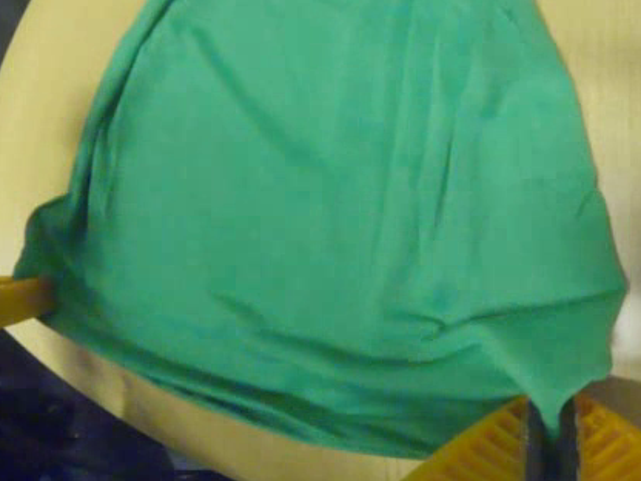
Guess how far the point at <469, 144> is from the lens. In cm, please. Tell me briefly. Looking through the camera, the point at <469, 144> is about 15.8 centimeters away.
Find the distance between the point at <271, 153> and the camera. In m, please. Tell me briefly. Seen from the camera, the point at <271, 153> lies at a depth of 0.201 meters.
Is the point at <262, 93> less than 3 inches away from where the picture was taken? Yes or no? no
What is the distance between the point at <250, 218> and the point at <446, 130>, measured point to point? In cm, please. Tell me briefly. The 3D distance between the point at <250, 218> and the point at <446, 130> comes to 8.7 centimeters.
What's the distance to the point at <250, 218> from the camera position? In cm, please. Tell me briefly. In this image, the depth of the point at <250, 218> is roughly 20.4 centimeters.
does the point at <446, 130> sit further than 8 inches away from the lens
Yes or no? no
